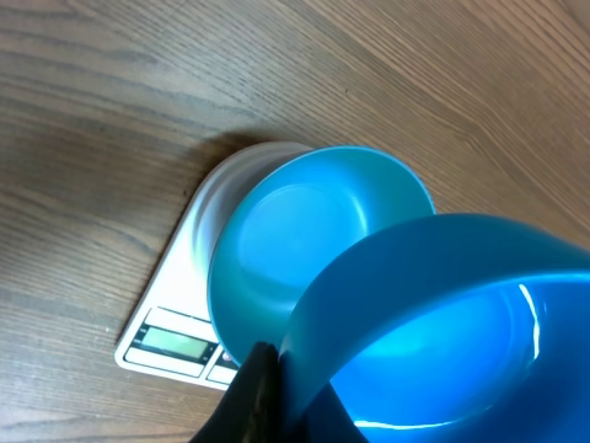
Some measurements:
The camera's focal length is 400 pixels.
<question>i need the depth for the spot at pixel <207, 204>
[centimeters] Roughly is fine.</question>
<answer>28 centimeters.</answer>
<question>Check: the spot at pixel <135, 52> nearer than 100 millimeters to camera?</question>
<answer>No.</answer>
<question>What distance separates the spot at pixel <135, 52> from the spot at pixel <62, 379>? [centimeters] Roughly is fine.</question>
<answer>My estimate is 25 centimeters.</answer>
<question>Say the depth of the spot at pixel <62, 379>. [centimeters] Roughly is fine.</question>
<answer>Around 31 centimeters.</answer>
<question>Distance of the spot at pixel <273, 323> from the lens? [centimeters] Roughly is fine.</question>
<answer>Somewhere near 30 centimeters.</answer>
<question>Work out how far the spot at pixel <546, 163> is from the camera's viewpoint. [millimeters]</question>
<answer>I'd estimate 473 millimeters.</answer>
